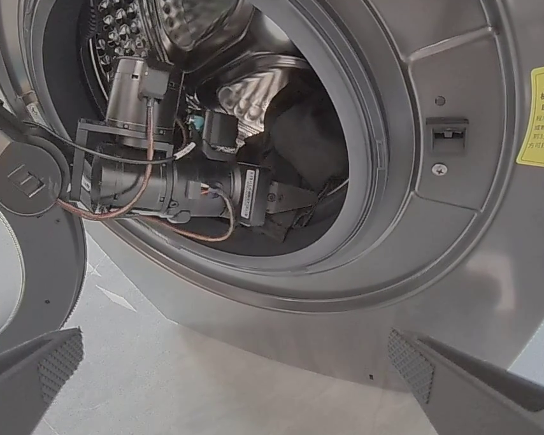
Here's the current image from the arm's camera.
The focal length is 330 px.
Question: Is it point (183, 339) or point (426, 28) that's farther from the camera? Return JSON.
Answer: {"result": "point (183, 339)"}

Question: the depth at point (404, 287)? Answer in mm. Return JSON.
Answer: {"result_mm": 266}

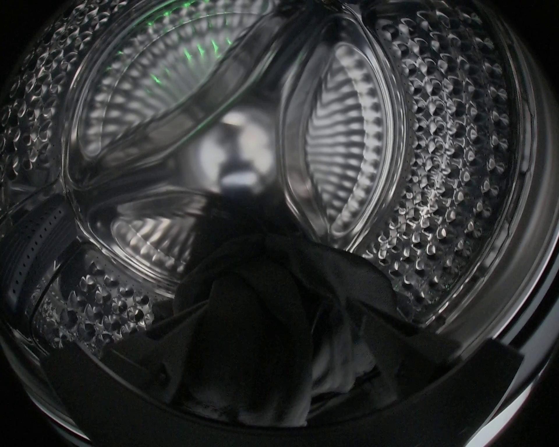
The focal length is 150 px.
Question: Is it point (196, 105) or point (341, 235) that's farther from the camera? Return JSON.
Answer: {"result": "point (341, 235)"}

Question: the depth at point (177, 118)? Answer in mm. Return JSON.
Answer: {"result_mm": 93}

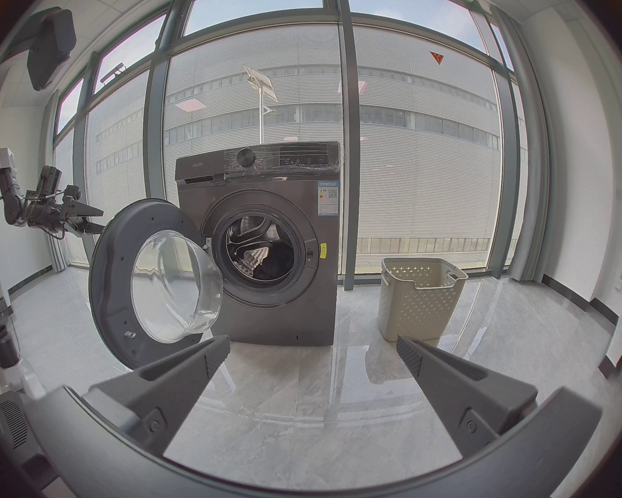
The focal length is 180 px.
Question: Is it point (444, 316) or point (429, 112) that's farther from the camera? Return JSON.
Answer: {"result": "point (429, 112)"}

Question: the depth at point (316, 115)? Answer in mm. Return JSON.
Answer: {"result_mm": 1002}

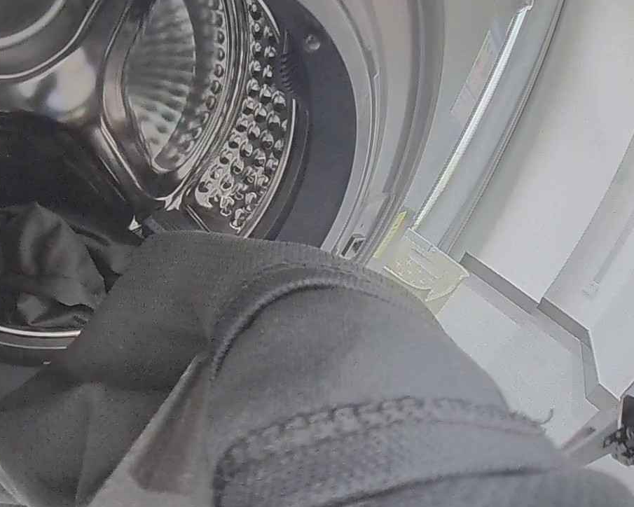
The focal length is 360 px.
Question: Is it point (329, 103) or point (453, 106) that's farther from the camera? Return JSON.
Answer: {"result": "point (453, 106)"}

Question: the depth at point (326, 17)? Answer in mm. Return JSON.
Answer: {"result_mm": 147}

